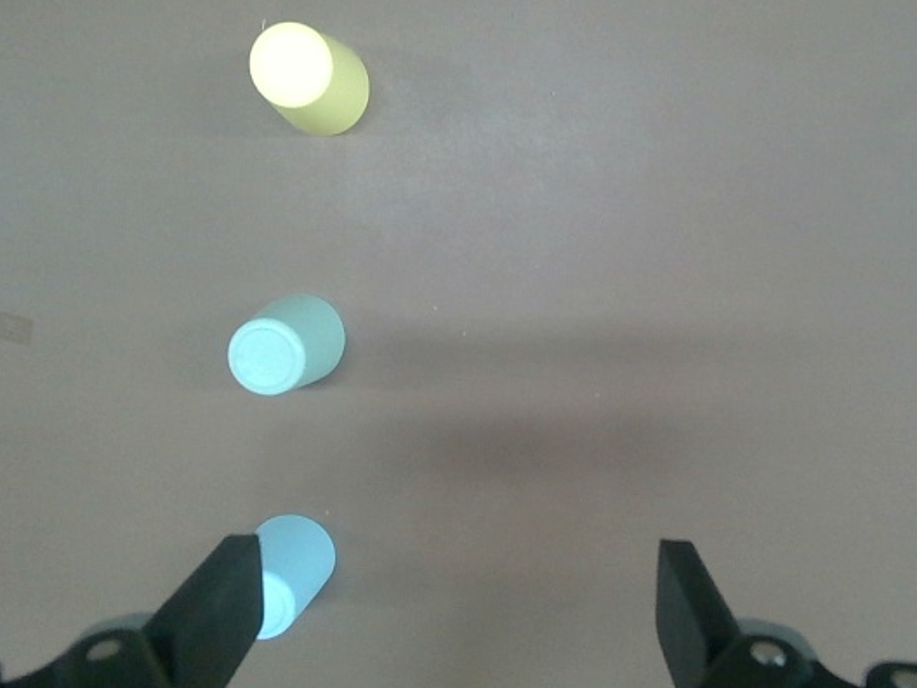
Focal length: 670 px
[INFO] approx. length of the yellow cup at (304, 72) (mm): 98
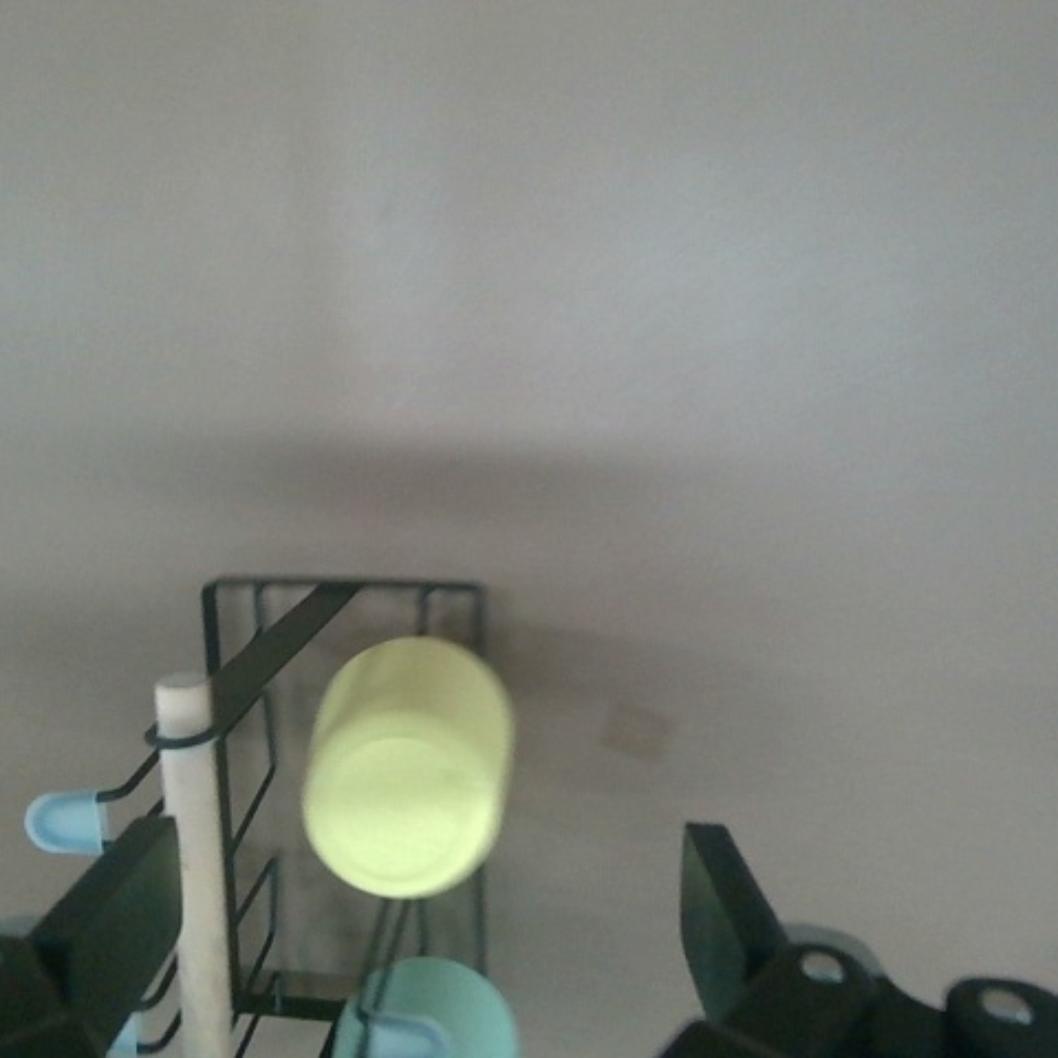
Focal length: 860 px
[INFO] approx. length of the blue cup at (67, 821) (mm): 26
